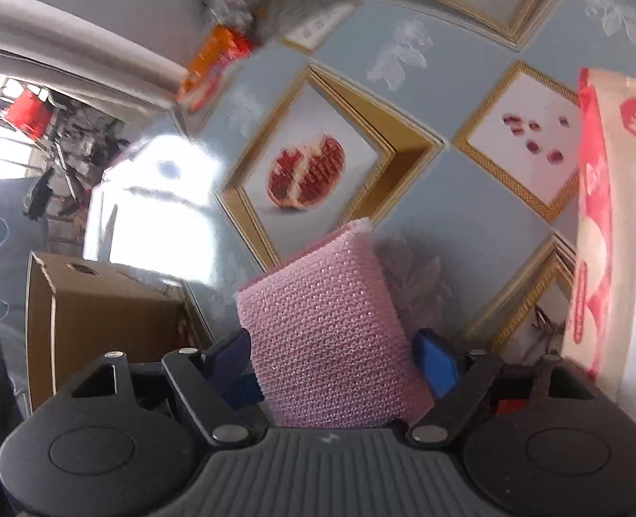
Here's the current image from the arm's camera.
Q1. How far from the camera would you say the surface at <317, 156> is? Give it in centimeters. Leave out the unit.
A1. 21.9

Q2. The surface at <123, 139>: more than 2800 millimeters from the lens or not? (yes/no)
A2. no

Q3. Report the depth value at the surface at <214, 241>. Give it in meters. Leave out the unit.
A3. 0.271

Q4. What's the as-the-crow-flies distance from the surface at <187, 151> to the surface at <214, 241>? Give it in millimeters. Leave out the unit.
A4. 121

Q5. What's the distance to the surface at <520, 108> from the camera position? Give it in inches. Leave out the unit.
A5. 5.6

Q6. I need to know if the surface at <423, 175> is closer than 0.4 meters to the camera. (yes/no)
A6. yes

